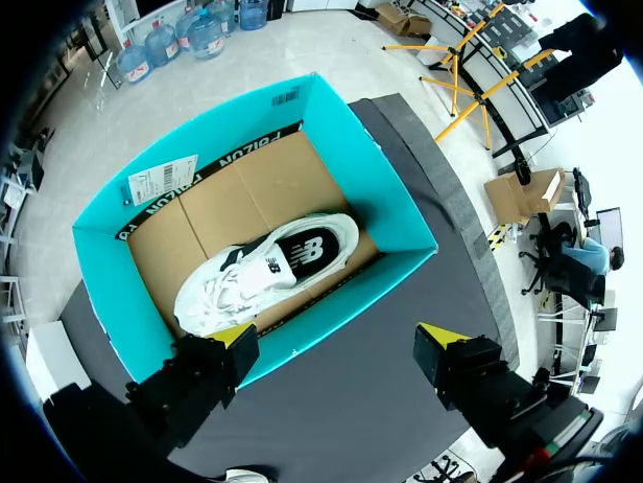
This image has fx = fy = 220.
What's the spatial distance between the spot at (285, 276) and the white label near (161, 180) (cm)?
About 23.1 centimeters.
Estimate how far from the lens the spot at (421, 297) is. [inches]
It's roughly 15.5 inches from the lens.
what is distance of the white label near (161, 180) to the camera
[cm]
About 24.6 centimeters from the camera.
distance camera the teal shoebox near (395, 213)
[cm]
It's about 27.2 centimeters away.
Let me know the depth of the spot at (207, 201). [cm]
Around 33.1 centimeters.
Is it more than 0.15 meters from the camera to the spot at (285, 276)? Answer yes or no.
Yes
